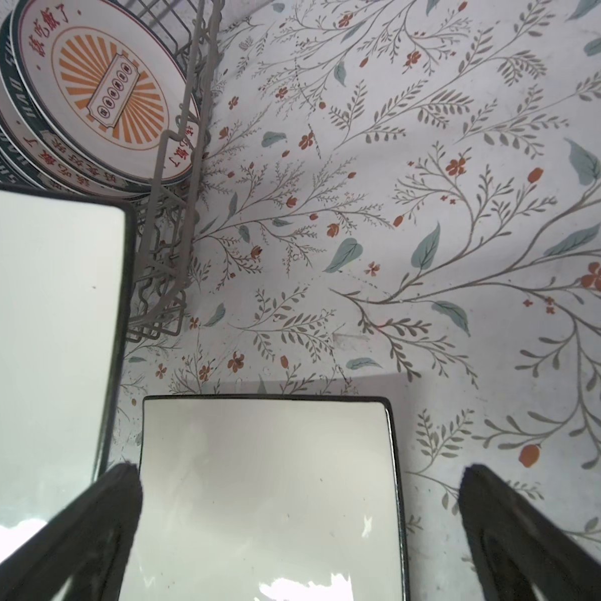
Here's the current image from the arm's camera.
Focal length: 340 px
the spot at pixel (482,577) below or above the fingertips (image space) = below
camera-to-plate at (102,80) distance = 326 millimetres
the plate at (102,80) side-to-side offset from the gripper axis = 188 millimetres to the left
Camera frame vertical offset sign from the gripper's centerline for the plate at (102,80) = up
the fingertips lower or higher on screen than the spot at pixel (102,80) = lower
